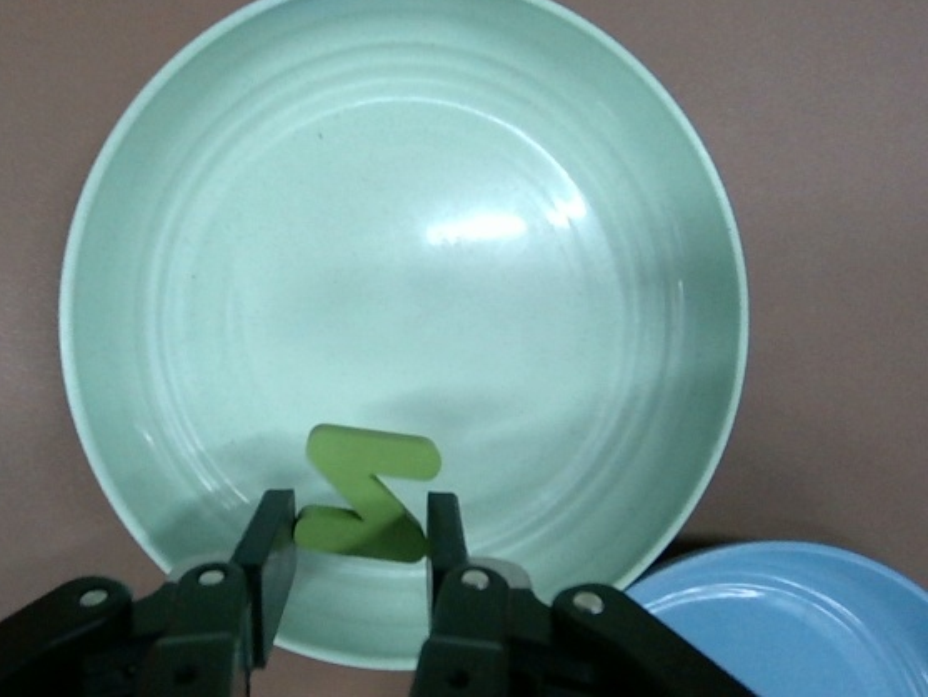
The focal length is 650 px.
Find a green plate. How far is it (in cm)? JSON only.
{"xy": [400, 204], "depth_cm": 20.4}
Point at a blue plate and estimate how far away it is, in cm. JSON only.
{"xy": [803, 621], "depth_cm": 21.7}
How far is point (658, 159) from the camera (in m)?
0.20
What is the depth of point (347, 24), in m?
0.19
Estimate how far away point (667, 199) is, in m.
0.20
